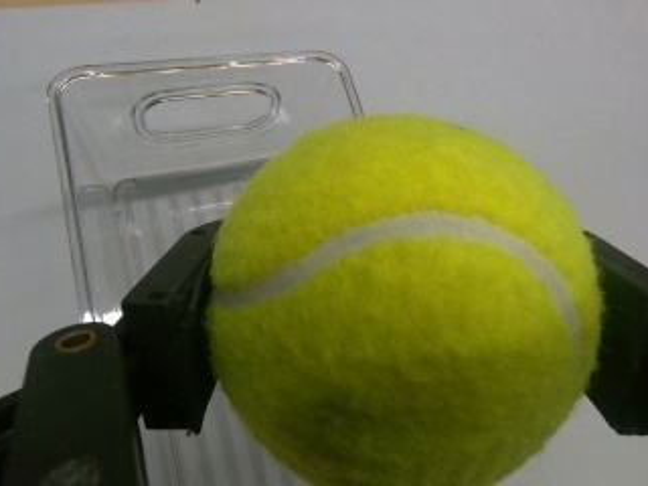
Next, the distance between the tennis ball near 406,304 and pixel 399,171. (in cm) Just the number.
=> 1.9
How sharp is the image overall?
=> Slightly soft and grainy
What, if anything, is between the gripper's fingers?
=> The gripper is holding a yellow-green tennis ball.
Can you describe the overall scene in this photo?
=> A black gripper holds a yellow-green tennis ball with a pale curved seam close to the camera. Behind it, a clear plastic tray or container with an oval handle opening rests on a light grey or white surface.
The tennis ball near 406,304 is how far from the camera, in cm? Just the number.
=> 5.7
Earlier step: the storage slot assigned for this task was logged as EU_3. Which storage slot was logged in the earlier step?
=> The storage slot logged earlier was EU_3.
